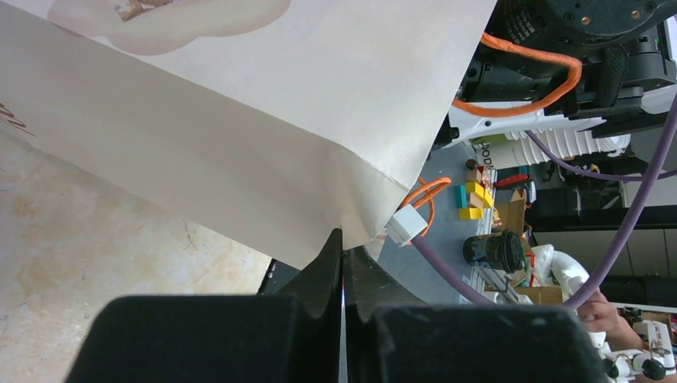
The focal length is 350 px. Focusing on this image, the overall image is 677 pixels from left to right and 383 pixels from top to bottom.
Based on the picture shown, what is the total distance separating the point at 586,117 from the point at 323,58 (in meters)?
0.218

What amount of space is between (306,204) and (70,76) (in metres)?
0.104

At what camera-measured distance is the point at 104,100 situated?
5.34 inches

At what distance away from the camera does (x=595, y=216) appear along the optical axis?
3638 millimetres

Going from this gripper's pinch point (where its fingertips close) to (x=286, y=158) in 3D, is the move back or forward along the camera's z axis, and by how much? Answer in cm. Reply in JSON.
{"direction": "back", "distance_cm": 3.0}

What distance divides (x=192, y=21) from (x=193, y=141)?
4.2 centimetres

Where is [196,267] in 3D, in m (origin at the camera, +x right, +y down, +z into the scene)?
(-0.139, 0.072, 0.323)

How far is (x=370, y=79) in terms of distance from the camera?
117 millimetres

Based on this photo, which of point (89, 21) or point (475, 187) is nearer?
point (89, 21)

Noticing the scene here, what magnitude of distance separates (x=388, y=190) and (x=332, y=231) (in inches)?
1.21

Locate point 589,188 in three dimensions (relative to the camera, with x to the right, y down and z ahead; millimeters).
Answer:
(2981, -35, 4150)

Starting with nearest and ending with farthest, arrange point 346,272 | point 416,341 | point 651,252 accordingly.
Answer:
1. point 416,341
2. point 346,272
3. point 651,252

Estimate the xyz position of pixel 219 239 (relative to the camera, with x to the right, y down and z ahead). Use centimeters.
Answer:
(-12.4, 4.8, 34.4)

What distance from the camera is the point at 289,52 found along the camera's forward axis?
11.3 cm

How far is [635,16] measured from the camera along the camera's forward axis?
0.156m

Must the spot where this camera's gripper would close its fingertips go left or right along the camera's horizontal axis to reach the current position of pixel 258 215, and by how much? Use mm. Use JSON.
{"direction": "left", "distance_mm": 40}

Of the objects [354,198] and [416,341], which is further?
[354,198]

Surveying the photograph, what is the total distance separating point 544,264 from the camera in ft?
8.986

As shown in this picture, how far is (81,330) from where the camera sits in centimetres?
25.3

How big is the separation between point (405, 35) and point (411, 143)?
40 mm

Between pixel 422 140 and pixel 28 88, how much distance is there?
0.175 metres

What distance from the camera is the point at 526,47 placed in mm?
178

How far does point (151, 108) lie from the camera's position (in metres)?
0.127

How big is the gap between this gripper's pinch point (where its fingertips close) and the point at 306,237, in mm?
18

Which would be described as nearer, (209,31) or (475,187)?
(209,31)

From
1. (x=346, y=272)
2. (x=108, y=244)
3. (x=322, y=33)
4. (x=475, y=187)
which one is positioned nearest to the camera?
(x=346, y=272)

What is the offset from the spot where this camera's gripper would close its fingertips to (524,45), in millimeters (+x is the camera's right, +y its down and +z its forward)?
(94, -95, 28)
